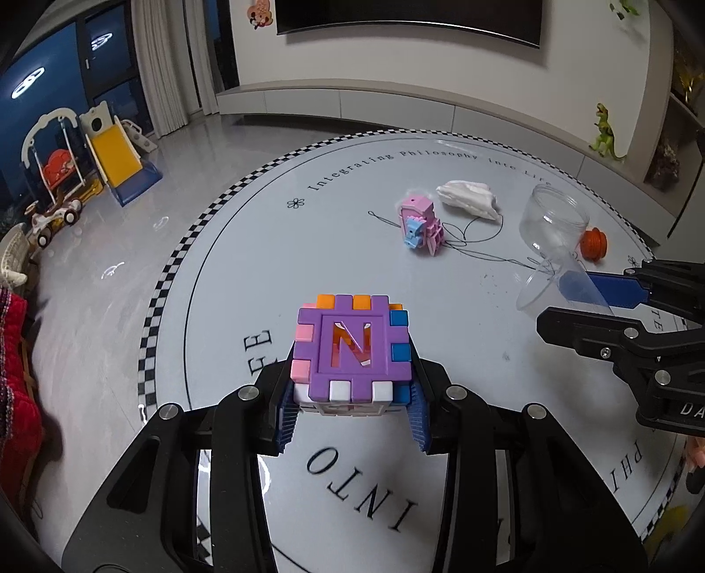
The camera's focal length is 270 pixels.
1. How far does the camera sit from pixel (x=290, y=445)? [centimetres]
Approximately 15.4 cm
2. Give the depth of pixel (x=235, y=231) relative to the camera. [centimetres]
Approximately 30.0 cm
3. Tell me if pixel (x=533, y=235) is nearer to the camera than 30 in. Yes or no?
Yes
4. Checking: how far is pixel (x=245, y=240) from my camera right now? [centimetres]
Approximately 28.8 cm
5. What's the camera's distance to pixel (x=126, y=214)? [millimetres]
Approximately 1181 mm
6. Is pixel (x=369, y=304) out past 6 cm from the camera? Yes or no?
Yes
